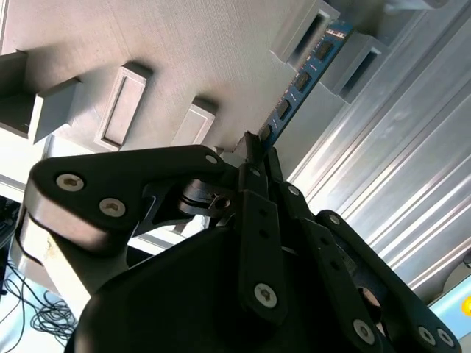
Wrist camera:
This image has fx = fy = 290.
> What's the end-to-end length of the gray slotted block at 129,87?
It's 0.060m long.
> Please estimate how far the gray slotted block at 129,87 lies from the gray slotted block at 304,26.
roughly 0.109m
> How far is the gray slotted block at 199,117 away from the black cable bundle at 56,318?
It's about 1.769m.
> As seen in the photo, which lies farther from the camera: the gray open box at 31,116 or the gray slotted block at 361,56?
The gray open box, I'd say.
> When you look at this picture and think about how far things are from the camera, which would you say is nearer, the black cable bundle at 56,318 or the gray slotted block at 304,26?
Pretty sure it's the gray slotted block.
